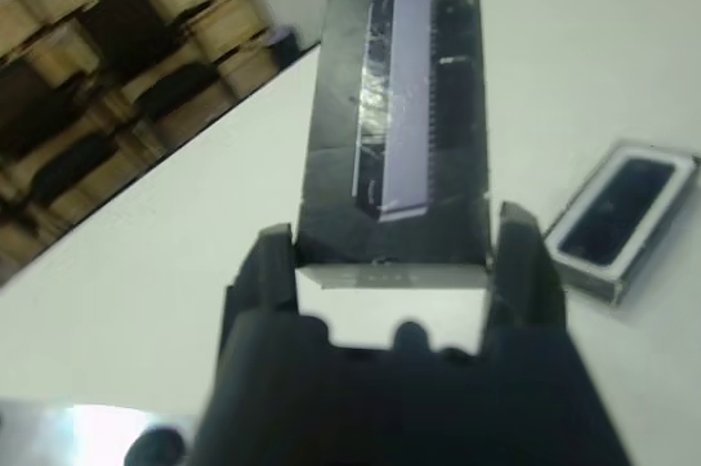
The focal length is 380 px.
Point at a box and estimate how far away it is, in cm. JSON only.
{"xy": [396, 204], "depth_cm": 10.4}
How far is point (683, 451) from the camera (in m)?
0.153
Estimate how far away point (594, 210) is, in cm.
21.7
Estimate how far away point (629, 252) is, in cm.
19.3
